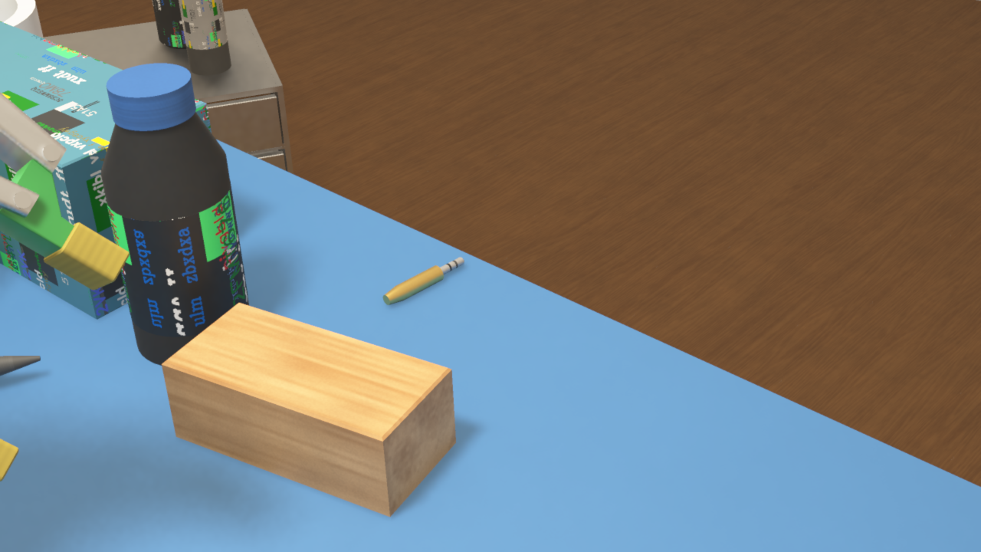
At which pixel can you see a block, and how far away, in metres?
(313, 406), 0.445 metres

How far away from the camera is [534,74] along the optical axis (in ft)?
9.929

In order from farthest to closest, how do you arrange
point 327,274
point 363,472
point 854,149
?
point 854,149 > point 327,274 > point 363,472

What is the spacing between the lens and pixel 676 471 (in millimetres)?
464

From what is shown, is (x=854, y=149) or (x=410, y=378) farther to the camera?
(x=854, y=149)

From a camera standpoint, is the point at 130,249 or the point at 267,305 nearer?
the point at 130,249

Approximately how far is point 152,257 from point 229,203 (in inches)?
1.38

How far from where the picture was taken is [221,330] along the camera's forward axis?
48.4 cm

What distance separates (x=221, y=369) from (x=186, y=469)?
0.130 ft

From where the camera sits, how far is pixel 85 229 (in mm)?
356

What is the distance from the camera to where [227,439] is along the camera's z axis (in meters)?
0.472

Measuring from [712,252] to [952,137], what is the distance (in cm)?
68.2

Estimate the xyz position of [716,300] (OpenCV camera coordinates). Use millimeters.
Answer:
(377, 40, 2232)

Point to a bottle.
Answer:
(170, 210)

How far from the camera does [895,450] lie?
0.469 metres

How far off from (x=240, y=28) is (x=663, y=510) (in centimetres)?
176.5

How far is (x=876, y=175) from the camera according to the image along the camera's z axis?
2579 millimetres

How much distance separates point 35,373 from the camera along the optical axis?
0.524m

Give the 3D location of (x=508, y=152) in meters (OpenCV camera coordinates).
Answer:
(0.036, -0.250, 2.709)
